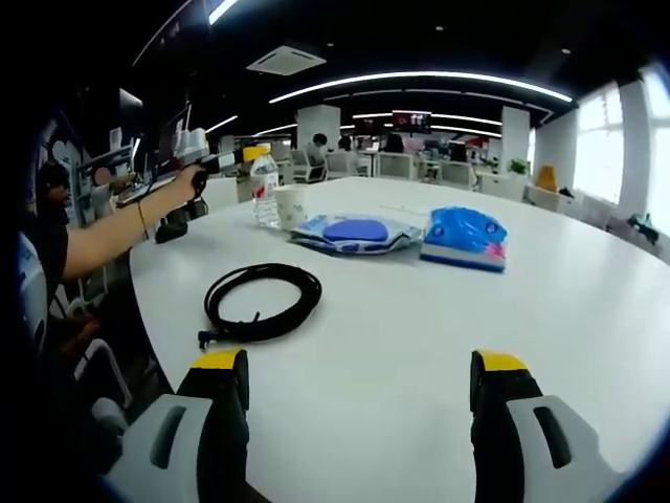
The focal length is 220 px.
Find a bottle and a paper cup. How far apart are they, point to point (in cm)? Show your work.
Bottle: pixel (264, 173), depth ≈ 41.0 cm
Paper cup: pixel (289, 196), depth ≈ 39.1 cm
Gap in the image plane ≈ 8.7 cm
Depth gap = 41.0 - 39.1 = 1.9 cm
Total distance = sqrt(gap in the image plane^2 + depth gap^2) = sqrt(8.7^2 + 1.9^2) = 8.9 cm
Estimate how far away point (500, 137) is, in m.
4.18
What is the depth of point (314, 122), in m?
4.90
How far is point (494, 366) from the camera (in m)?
0.08
